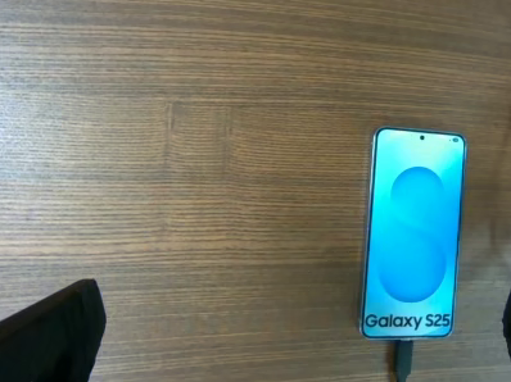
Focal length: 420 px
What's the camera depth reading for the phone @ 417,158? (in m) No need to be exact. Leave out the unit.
0.29
